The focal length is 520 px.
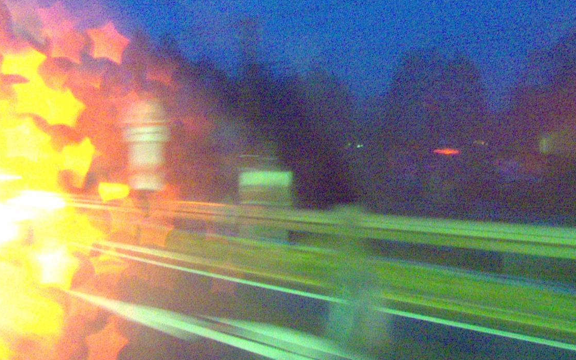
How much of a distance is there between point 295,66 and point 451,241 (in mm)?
12877

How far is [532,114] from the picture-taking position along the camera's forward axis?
42.9 meters

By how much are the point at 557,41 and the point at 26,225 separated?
4489 cm

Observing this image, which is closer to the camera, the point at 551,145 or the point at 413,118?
the point at 413,118

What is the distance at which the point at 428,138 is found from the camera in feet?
67.0

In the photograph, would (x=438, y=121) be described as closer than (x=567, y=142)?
Yes

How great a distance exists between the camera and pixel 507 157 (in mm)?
18287

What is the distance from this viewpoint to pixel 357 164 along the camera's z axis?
76.1 feet

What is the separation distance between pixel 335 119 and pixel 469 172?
7158 millimetres

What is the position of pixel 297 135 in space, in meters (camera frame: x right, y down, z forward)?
(0.44, -2.01, 24.12)

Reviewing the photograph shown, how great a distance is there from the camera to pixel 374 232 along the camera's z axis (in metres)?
6.49

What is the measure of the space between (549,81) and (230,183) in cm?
2914

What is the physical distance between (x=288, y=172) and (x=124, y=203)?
1410 centimetres

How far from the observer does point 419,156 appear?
21.2m

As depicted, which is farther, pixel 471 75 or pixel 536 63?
pixel 536 63

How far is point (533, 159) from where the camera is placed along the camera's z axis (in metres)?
44.5

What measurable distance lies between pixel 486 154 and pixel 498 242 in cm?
1668

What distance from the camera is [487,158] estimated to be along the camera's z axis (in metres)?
21.5

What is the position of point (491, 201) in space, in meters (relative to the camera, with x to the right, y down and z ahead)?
(7.72, 0.76, 20.07)

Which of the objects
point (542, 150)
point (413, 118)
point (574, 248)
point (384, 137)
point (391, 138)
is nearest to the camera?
point (574, 248)

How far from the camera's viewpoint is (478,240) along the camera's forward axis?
567 cm

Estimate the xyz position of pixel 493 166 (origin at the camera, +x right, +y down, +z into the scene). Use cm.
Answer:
(726, -50, 1863)

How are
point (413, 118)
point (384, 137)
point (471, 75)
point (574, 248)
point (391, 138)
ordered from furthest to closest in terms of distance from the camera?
1. point (384, 137)
2. point (391, 138)
3. point (413, 118)
4. point (471, 75)
5. point (574, 248)
